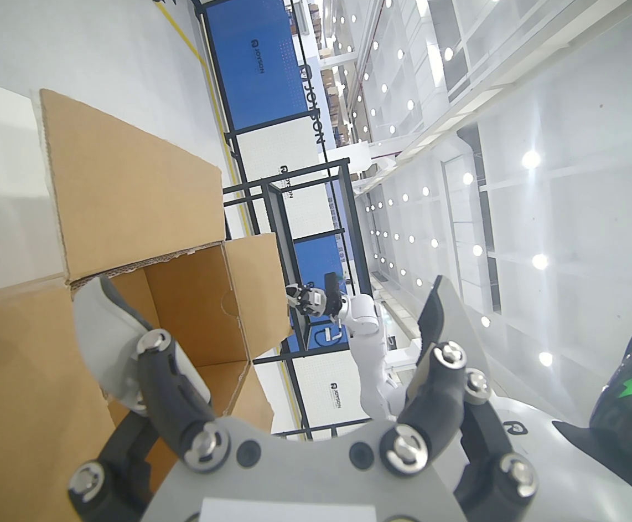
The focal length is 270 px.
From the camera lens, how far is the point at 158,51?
1856 millimetres

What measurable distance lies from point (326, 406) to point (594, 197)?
13.194 ft

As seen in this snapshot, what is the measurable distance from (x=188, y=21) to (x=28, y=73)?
235.2 centimetres

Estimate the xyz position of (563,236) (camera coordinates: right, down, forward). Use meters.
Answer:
(3.210, -0.322, 3.380)

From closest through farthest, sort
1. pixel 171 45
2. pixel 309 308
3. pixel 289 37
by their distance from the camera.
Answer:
1. pixel 309 308
2. pixel 171 45
3. pixel 289 37

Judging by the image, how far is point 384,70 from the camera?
5.461 meters

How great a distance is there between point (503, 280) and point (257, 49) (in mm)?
4887

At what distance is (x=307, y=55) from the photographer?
287.7 centimetres

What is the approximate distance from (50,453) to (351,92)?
7237mm

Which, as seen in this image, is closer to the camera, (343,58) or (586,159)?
(586,159)

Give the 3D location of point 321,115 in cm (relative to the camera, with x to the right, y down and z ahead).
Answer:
(5.9, -162.2, 296.7)

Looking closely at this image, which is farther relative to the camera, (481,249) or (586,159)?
(481,249)

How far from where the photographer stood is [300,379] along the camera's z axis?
327.1 centimetres

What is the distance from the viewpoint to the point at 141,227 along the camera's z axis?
220 mm

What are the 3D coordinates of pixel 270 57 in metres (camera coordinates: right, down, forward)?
(-0.496, -2.215, 2.843)

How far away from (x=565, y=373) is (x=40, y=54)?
597.7cm

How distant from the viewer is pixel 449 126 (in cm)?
454.1

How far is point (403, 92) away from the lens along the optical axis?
5.298 metres

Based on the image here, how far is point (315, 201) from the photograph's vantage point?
3064mm

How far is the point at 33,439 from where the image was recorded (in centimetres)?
10.8

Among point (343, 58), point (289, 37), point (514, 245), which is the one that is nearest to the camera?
point (289, 37)

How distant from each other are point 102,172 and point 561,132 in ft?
15.200

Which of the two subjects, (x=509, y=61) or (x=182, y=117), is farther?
(x=509, y=61)
